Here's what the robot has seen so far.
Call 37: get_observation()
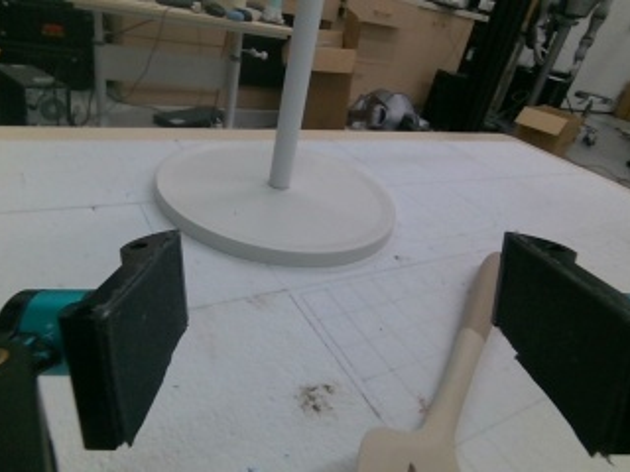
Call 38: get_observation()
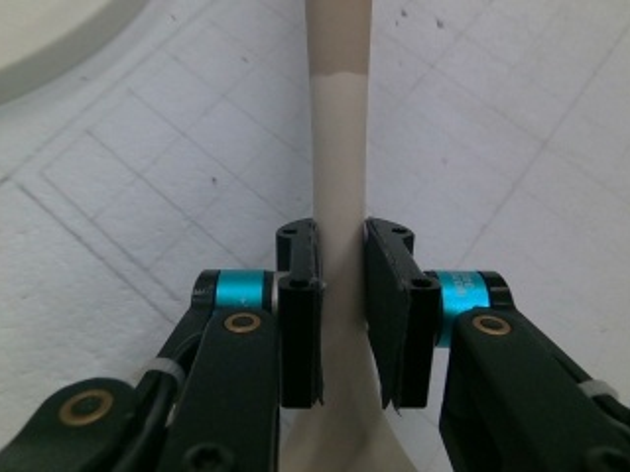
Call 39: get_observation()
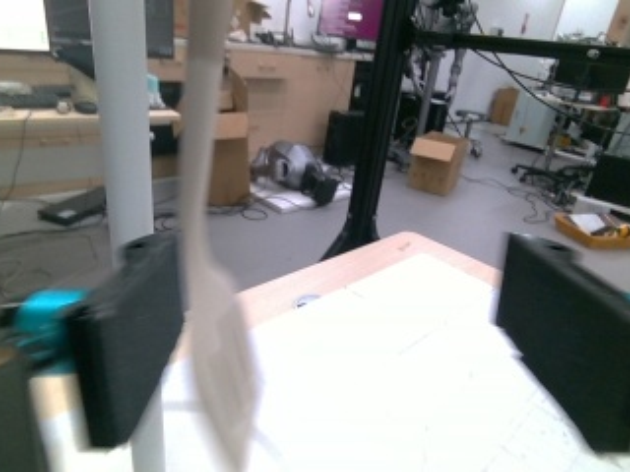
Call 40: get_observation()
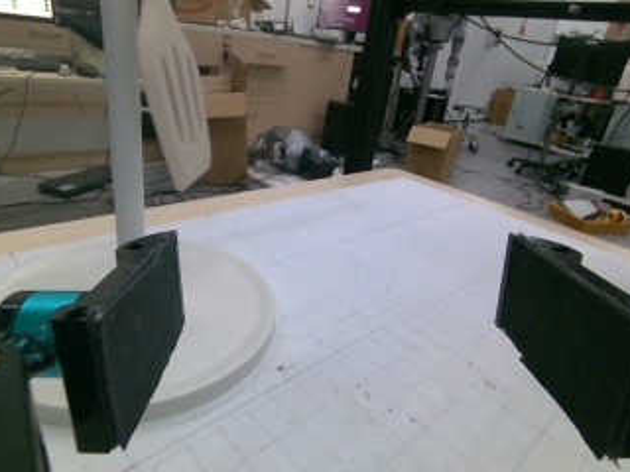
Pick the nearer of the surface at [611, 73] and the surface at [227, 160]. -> Should be the surface at [227, 160].
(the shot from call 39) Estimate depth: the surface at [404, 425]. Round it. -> Around 0.4 metres.
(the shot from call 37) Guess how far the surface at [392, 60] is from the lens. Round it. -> 3.1 metres, roughly.
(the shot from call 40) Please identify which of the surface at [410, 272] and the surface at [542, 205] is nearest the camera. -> That would be the surface at [410, 272].
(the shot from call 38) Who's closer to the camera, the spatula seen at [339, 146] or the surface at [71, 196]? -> I'd say the spatula seen at [339, 146].
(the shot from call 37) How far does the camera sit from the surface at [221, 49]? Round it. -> The depth is 2.2 metres.
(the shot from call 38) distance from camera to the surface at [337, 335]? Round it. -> That's 0.1 metres.
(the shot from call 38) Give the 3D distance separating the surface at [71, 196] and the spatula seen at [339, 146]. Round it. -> Looks like 0.1 metres.
